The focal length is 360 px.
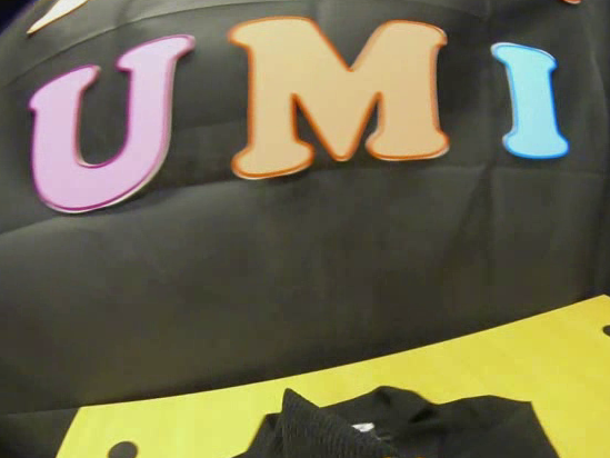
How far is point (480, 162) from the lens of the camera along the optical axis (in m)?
0.522

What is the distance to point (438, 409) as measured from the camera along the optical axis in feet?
1.059

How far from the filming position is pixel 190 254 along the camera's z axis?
0.483 meters

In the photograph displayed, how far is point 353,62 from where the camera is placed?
0.486 metres

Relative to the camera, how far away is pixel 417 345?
53.8 centimetres

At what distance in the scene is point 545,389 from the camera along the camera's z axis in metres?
0.337

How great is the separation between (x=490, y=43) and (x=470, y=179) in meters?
0.302

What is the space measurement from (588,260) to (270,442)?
2.335 ft

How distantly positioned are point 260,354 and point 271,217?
0.754 ft

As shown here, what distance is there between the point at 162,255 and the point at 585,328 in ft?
2.386

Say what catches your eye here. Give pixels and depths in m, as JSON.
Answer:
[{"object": "black garment", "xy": [497, 449], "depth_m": 0.239}]

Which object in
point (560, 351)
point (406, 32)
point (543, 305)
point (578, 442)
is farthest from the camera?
point (543, 305)

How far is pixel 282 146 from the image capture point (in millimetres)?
489

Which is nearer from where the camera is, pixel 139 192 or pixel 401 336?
pixel 139 192

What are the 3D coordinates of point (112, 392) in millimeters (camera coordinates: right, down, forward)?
(-342, 267, 463)

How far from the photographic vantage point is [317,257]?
1.667ft

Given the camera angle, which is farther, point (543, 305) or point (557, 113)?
point (543, 305)

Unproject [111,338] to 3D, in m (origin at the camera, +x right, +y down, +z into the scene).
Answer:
(-0.311, 0.162, 0.464)
